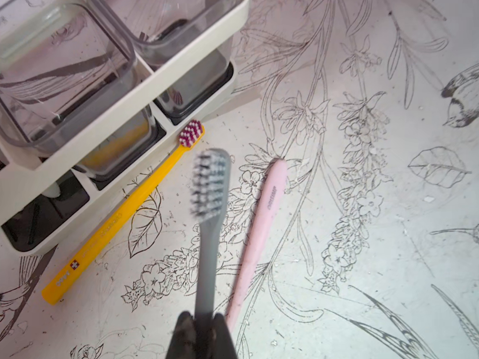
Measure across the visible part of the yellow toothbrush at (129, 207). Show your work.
Physical span ≈ 17.6 cm
Endpoints: (46, 300), (202, 127)
Span in the image = √((202 - 46)² + (300 - 127)²) = 233 px
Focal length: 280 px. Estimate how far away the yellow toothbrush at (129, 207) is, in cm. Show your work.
Depth = focal length × physical span / span in the image = 280 × 17.6 / 233 = 21.2 cm
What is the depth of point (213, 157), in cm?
8.4
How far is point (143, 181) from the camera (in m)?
0.243
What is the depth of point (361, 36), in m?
0.268
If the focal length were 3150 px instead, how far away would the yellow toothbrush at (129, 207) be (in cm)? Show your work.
Depth = focal length × physical span / span in the image = 3150 × 17.6 / 233 = 237.9 cm
